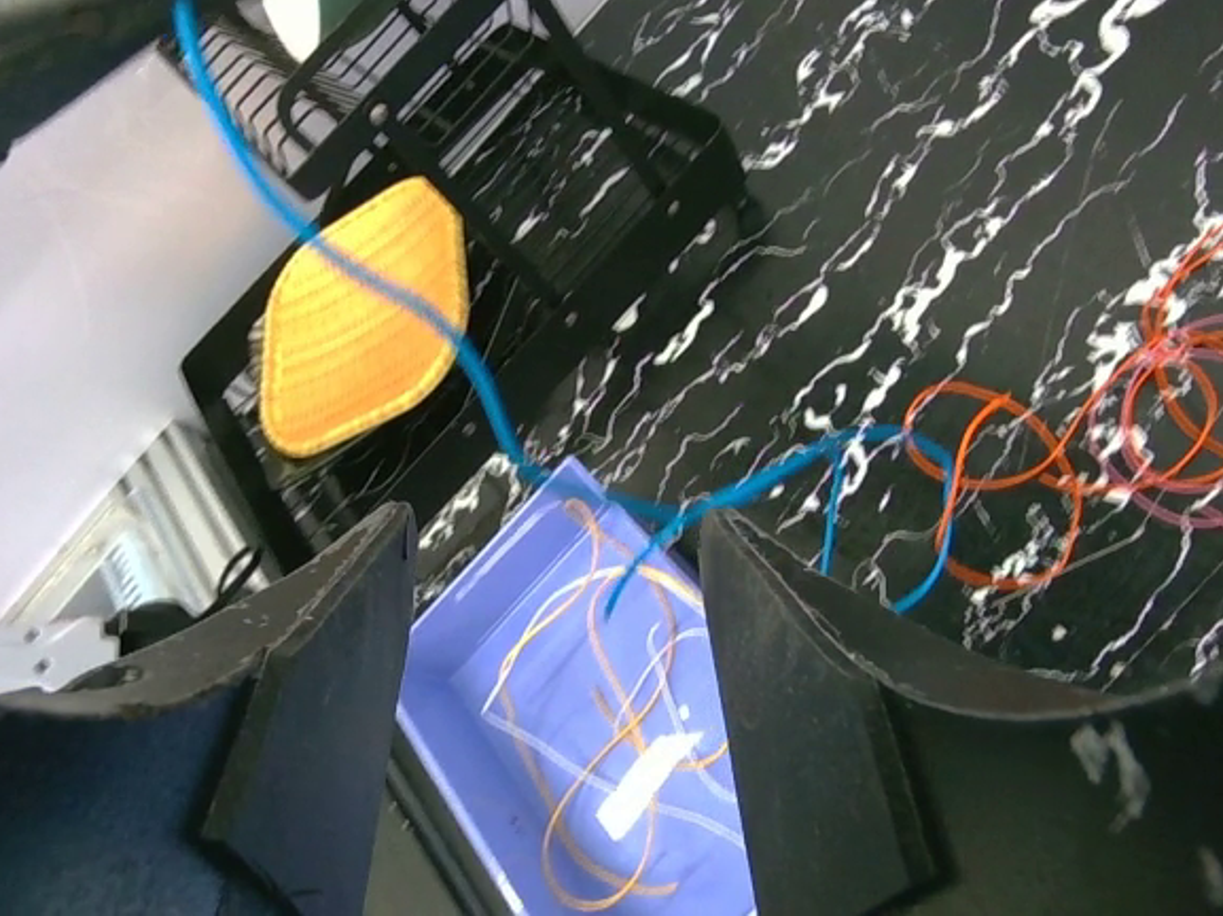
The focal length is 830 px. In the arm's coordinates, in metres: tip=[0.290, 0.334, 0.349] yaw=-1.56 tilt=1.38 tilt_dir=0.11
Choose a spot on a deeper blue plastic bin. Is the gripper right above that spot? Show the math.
Deeper blue plastic bin: pixel (537, 556)
Going straight down, the gripper lands at: (861, 735)
Error right in the picture ≈ -0.167 m
Error up in the picture ≈ 0.109 m
Picture right, in the arm's axes = (cos(yaw), sin(yaw)) = (cos(-1.56), sin(-1.56)) = (0.011, -1.000)
Picture up, in the arm's axes = (-sin(yaw), cos(yaw)) = (1.000, 0.011)
Move = error right * picture right + error up * picture up = -0.167 * (0.011, -1.000) + 0.109 * (1.000, 0.011) = (0.107, 0.168) m
Target = tip + move = (0.290, 0.334) + (0.107, 0.168) = (0.397, 0.502) m
Length of the move = sqrt(0.107^2 + 0.168^2) = 0.199 m
Lined up (within 0.02 m)? 0.199 >= 0.02, so no
